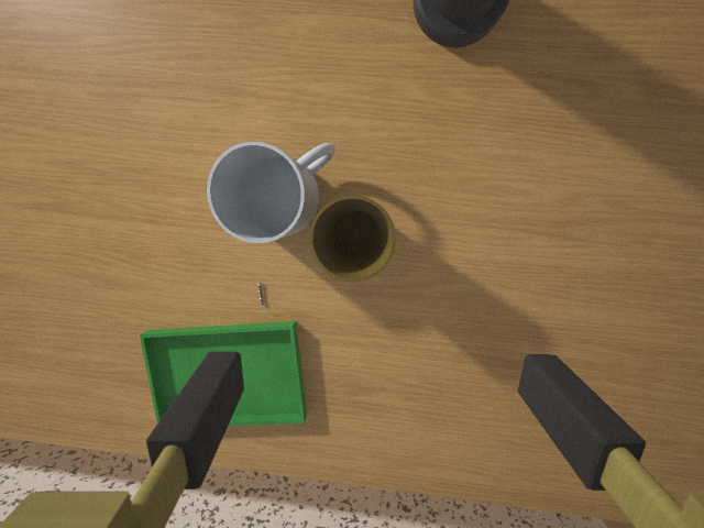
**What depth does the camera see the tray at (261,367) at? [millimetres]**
~402 millimetres

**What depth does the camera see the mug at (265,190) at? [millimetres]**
~364 millimetres

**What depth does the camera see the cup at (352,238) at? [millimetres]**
~366 millimetres

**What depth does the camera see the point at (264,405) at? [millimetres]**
~411 millimetres

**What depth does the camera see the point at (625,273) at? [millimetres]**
~356 millimetres

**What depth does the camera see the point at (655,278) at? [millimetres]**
~355 millimetres

